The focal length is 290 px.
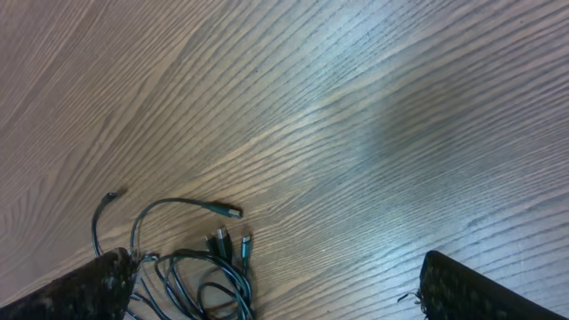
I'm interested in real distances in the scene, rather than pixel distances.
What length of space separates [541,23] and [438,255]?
0.22 m

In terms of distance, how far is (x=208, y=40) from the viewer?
0.28 m

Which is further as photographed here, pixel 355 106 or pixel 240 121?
pixel 240 121

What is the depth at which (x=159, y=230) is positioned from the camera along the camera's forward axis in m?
0.38

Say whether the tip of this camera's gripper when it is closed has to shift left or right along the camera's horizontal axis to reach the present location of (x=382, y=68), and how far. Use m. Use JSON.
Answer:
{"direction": "right", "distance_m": 0.086}

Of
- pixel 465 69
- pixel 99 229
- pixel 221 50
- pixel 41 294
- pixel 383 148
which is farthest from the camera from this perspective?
pixel 99 229

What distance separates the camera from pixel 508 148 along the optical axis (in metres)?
0.23

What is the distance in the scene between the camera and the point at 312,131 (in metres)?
0.28

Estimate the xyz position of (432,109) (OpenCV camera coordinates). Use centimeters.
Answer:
(12.6, -4.1, 24.1)

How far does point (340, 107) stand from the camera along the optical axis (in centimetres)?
26.4

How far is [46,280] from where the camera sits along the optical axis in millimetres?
505

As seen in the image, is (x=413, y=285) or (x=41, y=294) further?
(x=413, y=285)

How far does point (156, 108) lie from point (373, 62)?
236 mm

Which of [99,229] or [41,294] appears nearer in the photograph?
[41,294]

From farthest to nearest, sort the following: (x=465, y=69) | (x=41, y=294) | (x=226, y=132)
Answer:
(x=226, y=132) > (x=465, y=69) > (x=41, y=294)

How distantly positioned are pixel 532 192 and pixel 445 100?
10.5 centimetres

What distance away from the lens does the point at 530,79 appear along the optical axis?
0.21 meters

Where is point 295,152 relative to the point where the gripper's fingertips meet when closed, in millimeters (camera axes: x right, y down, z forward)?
(14, -41, 195)

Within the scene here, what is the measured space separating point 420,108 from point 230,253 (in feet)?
0.86

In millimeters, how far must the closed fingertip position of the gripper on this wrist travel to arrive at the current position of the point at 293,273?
259

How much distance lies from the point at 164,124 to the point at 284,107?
0.15m

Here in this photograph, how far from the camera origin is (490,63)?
0.22 m

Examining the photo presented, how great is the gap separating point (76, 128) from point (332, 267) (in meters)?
0.36

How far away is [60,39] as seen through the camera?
0.34 metres

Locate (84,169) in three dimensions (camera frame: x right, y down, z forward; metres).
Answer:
(-0.270, 0.015, 0.392)

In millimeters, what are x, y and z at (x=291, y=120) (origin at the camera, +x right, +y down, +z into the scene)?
(9, -37, 281)

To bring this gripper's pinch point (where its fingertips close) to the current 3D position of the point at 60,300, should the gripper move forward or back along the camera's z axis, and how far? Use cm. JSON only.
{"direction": "back", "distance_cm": 3.2}
